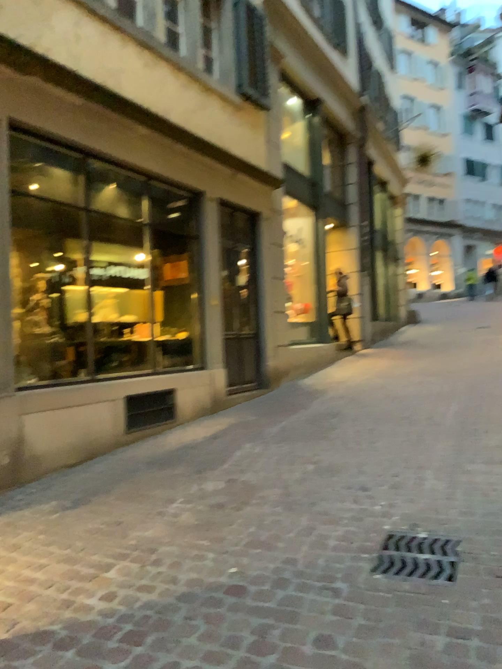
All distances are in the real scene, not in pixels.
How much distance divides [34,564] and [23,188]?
2.72 metres

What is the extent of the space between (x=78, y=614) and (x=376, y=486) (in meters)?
1.96

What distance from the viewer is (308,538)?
2852 mm

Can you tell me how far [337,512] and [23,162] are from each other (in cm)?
341

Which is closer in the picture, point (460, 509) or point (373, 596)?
point (373, 596)

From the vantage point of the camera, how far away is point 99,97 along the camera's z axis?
4.62m

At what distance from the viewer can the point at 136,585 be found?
8.08 feet

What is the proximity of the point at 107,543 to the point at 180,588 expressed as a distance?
2.13 feet

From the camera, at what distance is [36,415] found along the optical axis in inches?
164

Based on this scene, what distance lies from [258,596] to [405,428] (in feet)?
9.05

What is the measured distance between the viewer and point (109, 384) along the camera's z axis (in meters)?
4.82

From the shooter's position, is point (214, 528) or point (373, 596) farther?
point (214, 528)

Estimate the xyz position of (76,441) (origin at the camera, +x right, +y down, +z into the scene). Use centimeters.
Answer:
(-139, 91, 443)

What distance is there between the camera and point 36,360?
4449 mm

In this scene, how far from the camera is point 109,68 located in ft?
15.7

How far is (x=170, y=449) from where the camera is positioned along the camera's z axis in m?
4.59

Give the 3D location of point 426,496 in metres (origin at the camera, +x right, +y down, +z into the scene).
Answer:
(1.05, 1.00, 3.30)

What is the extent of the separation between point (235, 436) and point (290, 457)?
79cm

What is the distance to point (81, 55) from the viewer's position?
15.0ft

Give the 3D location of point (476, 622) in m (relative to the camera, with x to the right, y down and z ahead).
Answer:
(0.84, 1.09, 2.06)
